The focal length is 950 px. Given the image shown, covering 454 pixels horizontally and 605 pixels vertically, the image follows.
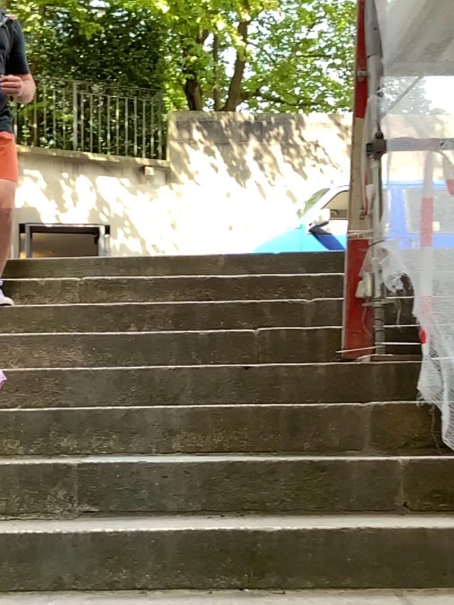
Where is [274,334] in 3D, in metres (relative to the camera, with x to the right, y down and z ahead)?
(0.20, 0.14, 4.07)

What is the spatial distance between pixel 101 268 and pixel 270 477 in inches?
87.0

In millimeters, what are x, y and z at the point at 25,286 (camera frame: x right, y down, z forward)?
(-990, -79, 4649)

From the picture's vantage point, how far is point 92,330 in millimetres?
4210

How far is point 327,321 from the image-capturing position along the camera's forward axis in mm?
4161

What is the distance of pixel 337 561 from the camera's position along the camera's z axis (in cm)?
255

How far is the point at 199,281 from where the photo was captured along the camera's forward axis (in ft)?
15.4

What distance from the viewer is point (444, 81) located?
10.1 feet

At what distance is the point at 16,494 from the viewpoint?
9.54ft

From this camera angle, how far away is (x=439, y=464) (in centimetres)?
303

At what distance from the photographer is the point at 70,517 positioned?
279cm

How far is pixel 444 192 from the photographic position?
3071 mm

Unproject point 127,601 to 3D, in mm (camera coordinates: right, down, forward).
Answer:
(-243, 736, 2281)
